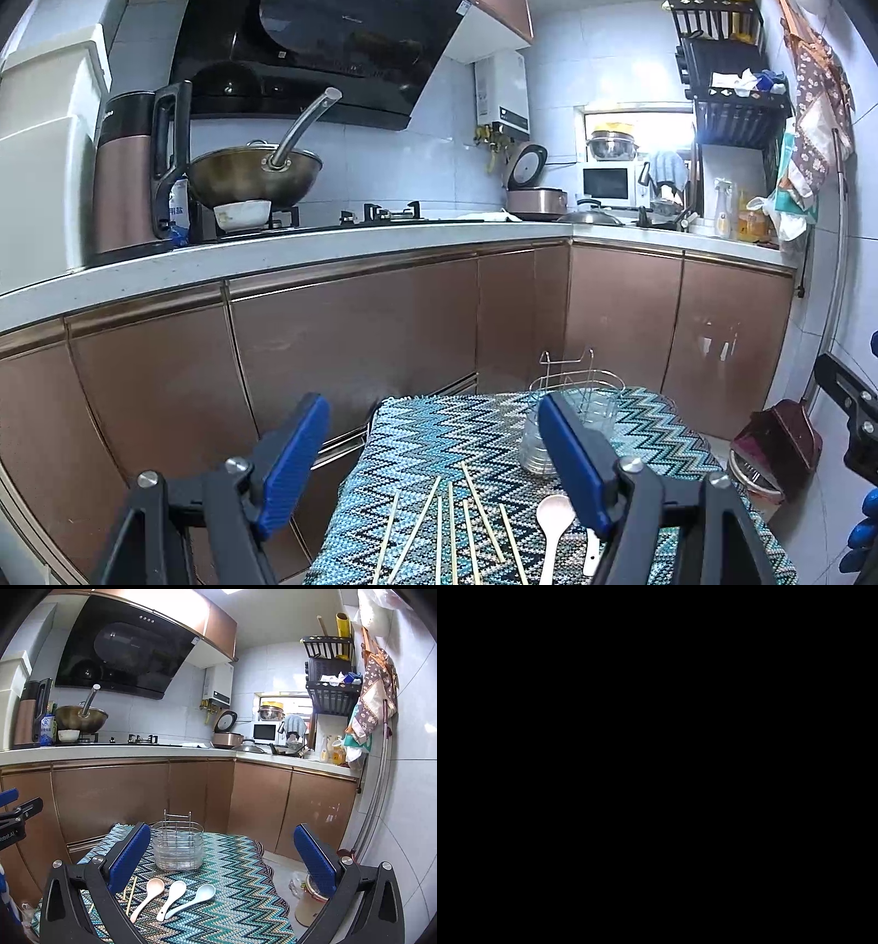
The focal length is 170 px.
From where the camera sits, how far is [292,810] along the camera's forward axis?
1.046 metres

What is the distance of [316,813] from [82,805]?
124.8 centimetres

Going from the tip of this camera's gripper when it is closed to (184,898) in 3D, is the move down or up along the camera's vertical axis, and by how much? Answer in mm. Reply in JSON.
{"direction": "down", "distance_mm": 267}

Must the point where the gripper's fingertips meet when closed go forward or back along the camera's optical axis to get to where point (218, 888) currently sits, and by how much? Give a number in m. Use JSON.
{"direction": "forward", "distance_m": 0.248}

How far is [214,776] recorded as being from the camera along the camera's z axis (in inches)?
43.64

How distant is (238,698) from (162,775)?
4.844ft

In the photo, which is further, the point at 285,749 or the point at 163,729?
the point at 285,749

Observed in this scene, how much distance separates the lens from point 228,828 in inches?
53.89

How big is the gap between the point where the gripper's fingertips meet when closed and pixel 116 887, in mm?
92

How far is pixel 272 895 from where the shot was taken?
0.349 meters

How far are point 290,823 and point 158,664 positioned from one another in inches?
56.59

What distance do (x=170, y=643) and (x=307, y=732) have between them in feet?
4.477

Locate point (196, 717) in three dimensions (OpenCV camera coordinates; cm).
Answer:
(-26.8, -58.2, 162.4)

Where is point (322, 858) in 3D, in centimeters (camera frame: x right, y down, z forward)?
(5.7, 4.8, 7.5)

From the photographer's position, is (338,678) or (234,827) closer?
(338,678)

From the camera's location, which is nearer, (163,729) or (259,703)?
(163,729)

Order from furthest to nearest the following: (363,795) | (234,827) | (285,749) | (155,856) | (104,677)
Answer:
(285,749) → (234,827) → (104,677) → (363,795) → (155,856)

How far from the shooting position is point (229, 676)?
1684 millimetres

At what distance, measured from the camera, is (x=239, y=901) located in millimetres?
334

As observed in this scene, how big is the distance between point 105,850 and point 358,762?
1177mm

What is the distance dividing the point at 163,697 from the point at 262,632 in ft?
4.295

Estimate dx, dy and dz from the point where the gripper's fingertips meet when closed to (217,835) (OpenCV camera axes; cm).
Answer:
(-2.2, 21.1, 52.8)

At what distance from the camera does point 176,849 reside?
0.414 metres

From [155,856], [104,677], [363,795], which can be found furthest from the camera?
[104,677]

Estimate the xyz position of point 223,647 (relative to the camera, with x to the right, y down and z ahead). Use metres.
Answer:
(0.012, -1.088, 1.146)

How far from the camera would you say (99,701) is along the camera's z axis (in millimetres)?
856

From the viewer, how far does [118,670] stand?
29.46 inches
